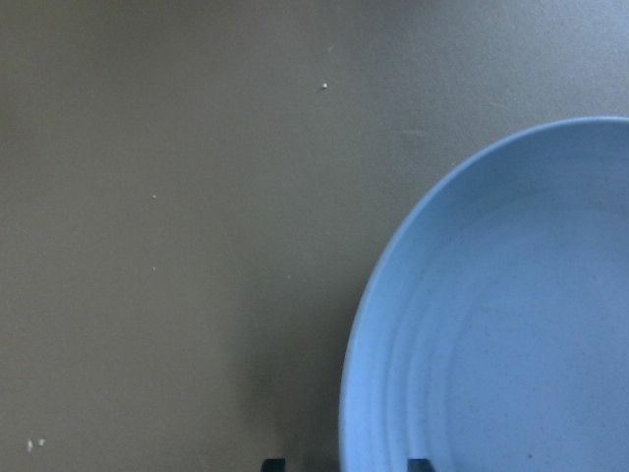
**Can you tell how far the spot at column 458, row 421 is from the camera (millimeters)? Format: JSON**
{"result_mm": 176}

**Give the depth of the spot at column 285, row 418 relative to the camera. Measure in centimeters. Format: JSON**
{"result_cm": 17.0}

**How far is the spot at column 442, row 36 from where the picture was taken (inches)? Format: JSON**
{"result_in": 8.3}

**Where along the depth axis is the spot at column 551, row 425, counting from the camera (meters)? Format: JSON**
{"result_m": 0.180}

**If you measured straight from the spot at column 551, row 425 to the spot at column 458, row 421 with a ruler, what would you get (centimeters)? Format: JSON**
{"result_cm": 3.8}

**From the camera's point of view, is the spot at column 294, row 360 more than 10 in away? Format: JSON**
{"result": false}

